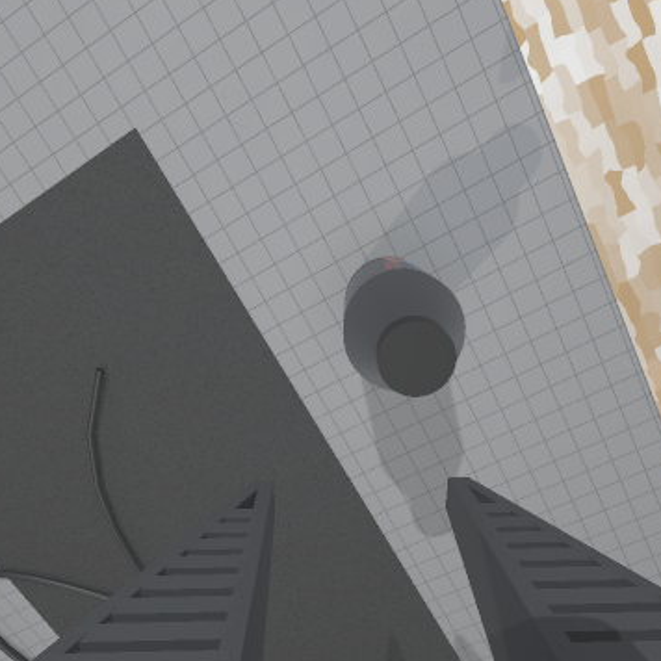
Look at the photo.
- estimated depth of the bottle @ (407, 340): 198 millimeters
- the spot at pixel (394, 487) depth from viewpoint: 384 millimeters
- the spot at pixel (381, 84) camera range: 333 millimeters
- range the spot at pixel (227, 247) to the bottle @ (407, 340): 194 millimeters
- distance from camera to the spot at pixel (227, 247): 354 millimeters
